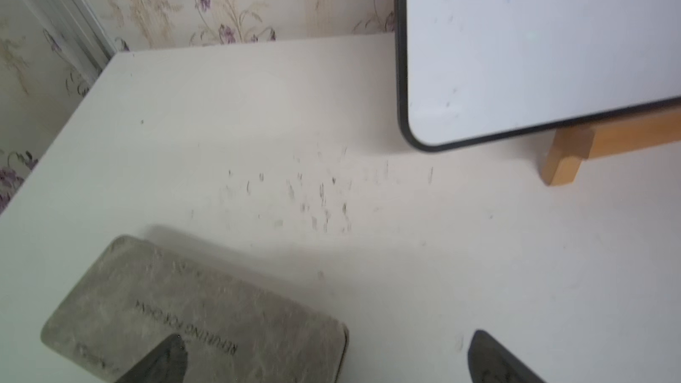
(1) If only the right half of the picture were kept, would the part of the wooden stand near (599, 131) be cropped out?
Solution: no
(2) If the wooden stand near (599, 131) were knocked straight sideways toward the farther of the photo's left and right edges, which edge would it head for, right or left?
Solution: left
(3) Gust hitting the white board near (604, 28) on its centre-facing side: would it move left or right in the photo?
Solution: right
